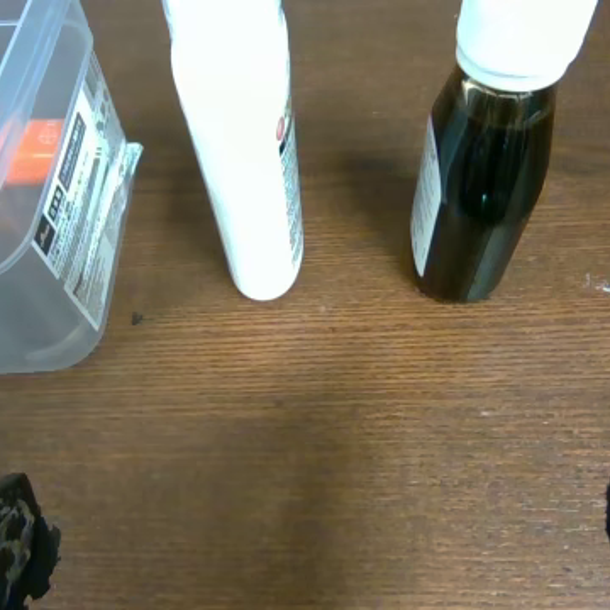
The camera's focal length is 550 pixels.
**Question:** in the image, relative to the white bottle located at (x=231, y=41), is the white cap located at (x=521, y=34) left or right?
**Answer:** Right.

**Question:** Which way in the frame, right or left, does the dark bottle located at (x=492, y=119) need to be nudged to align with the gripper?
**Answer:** Left.

